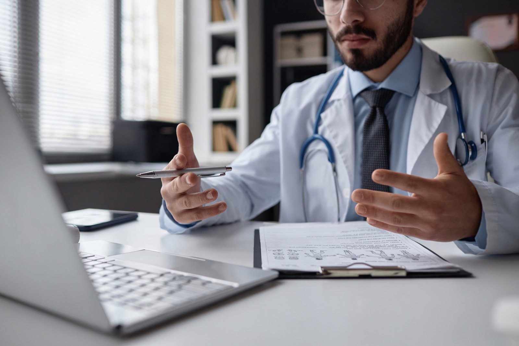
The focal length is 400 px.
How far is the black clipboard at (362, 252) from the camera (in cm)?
53.5
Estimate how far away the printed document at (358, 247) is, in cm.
66.3
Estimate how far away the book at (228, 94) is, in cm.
334.6
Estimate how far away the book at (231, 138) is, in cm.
334.2
